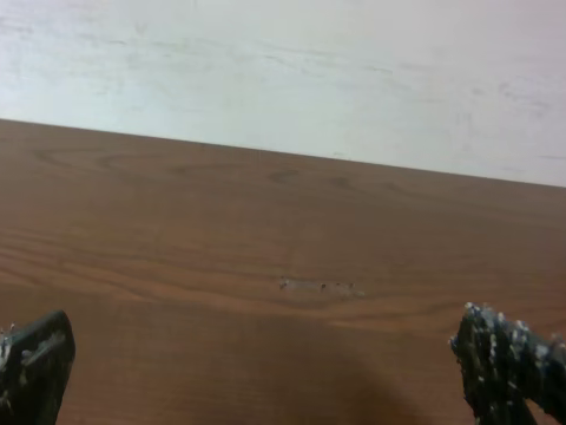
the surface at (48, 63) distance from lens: 0.53 meters
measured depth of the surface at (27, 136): 0.54 meters
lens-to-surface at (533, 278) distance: 0.42 meters
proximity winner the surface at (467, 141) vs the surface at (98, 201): The surface at (98, 201)
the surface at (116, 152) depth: 0.53 meters
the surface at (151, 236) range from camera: 0.39 meters
